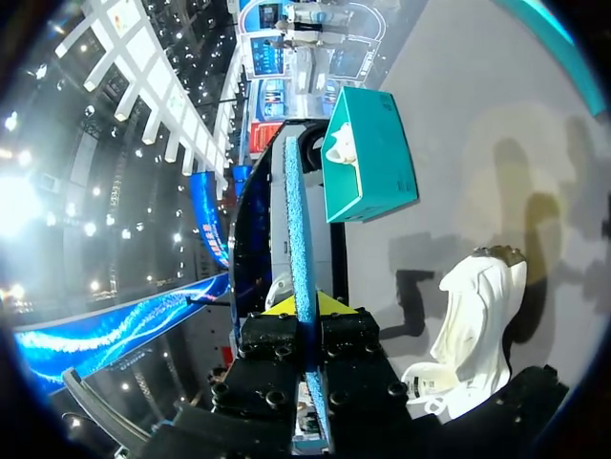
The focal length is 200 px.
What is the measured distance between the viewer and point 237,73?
6286 mm

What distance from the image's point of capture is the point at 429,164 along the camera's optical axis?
349 millimetres

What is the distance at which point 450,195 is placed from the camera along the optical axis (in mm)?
298

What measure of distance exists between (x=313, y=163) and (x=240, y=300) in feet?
7.306

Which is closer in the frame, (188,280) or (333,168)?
(333,168)

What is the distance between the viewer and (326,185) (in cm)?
75.5

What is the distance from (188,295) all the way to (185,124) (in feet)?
18.189

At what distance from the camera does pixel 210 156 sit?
6.455 metres

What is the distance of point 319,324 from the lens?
88 mm

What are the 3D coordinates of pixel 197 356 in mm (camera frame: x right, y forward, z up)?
(-3756, 4843, -4522)

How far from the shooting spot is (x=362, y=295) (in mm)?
778

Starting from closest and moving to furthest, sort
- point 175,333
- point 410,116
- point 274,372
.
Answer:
1. point 274,372
2. point 410,116
3. point 175,333

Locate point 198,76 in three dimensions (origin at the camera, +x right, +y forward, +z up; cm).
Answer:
(-417.7, 526.7, 539.8)

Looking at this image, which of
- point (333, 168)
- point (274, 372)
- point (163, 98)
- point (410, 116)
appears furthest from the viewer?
point (163, 98)

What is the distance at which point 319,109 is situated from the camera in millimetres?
5399

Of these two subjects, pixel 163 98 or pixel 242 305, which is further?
pixel 163 98

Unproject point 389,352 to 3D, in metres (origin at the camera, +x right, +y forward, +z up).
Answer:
(0.250, 0.503, -0.415)

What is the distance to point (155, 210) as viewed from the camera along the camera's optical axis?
15.161ft

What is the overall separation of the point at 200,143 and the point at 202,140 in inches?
6.31

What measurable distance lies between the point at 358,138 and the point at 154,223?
6.219 metres

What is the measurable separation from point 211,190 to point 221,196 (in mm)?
468

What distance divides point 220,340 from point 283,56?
9.401 m

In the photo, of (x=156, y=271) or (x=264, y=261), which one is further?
(x=156, y=271)
